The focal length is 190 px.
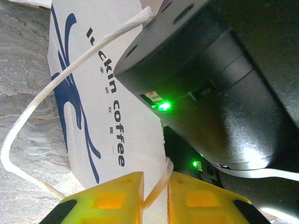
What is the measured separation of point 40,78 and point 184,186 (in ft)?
1.08

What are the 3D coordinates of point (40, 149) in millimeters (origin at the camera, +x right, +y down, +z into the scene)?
(-181, 63, 312)

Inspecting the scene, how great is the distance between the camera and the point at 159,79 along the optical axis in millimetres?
52

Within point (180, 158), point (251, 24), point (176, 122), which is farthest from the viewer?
point (180, 158)

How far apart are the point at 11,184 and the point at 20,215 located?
5.0cm

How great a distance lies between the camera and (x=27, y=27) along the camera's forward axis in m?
0.31

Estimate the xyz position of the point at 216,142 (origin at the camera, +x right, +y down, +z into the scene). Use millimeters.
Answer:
(23, 10, 63)

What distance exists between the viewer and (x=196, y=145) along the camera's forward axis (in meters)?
0.07

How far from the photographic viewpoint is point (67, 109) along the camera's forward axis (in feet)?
0.86

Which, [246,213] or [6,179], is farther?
[6,179]

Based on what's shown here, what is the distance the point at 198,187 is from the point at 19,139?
32.0 cm

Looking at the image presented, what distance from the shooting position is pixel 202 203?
0.07 metres

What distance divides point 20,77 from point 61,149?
0.14 meters

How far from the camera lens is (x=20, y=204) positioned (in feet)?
0.96

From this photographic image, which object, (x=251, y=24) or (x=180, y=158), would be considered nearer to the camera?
(x=251, y=24)

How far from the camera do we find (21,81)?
11.94 inches

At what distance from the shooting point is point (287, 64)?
0.04m
